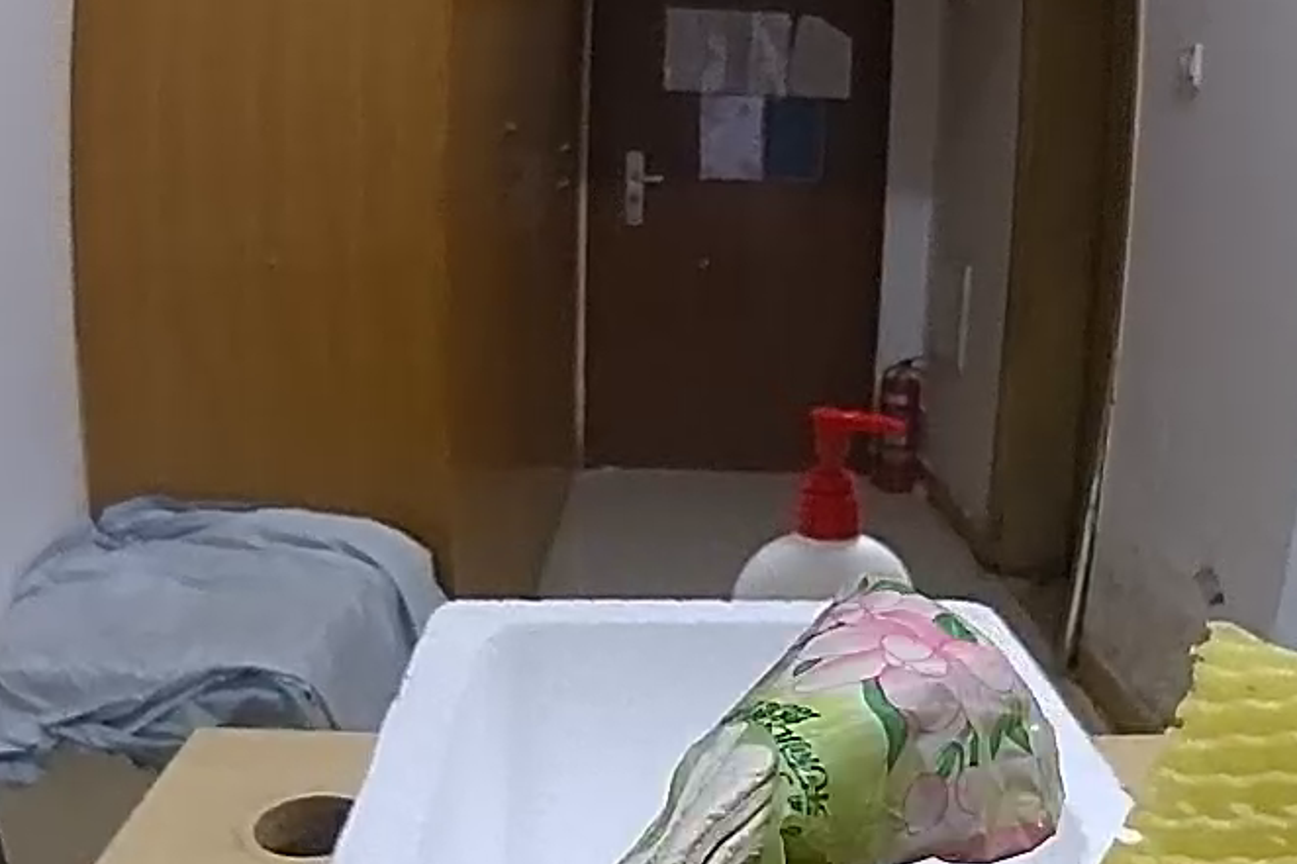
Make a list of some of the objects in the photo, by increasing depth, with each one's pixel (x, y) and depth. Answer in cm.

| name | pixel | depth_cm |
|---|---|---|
| printed white paper | [704, 49] | 383.1 |
| printed white paper | [768, 49] | 383.9 |
| printed white paper | [821, 59] | 385.5 |
| printed white paper | [731, 145] | 395.2 |
| fire extinguisher | [896, 469] | 412.9 |

